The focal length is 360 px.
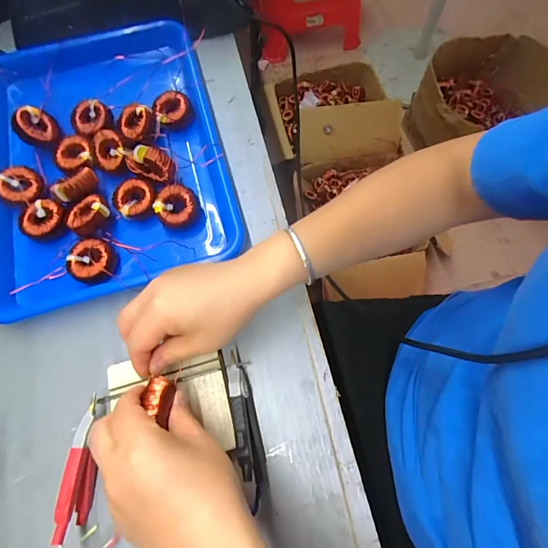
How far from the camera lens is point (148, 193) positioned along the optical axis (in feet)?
1.191

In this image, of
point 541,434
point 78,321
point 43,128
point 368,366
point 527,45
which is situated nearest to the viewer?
point 541,434

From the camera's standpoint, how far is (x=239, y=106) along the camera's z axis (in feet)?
1.402

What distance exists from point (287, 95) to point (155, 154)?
97.4 cm

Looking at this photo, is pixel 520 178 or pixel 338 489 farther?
pixel 338 489

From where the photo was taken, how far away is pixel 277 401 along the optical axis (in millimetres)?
321

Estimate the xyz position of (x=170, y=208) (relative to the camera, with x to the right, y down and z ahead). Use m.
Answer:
(-0.104, -0.066, 0.362)

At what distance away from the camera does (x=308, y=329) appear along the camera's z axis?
337 millimetres

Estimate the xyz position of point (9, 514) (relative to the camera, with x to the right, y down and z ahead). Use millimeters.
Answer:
(-215, 196, 302)

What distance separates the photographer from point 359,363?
1.548ft

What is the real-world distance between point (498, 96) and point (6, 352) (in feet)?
4.653

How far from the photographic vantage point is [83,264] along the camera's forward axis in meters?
0.346

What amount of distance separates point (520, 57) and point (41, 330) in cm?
135.3

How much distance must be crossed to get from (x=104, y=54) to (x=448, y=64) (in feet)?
3.256

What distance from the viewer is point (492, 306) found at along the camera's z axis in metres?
0.324

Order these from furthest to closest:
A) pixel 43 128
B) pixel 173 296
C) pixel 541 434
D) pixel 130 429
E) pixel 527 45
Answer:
pixel 527 45, pixel 43 128, pixel 173 296, pixel 130 429, pixel 541 434

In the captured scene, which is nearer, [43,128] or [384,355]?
[43,128]

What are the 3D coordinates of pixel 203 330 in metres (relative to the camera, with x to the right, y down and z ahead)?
(-0.049, 0.039, 0.253)

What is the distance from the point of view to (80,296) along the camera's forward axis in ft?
1.086

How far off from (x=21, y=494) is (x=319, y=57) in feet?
4.936

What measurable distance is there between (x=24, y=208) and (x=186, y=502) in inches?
12.89

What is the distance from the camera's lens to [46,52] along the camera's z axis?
0.426 m
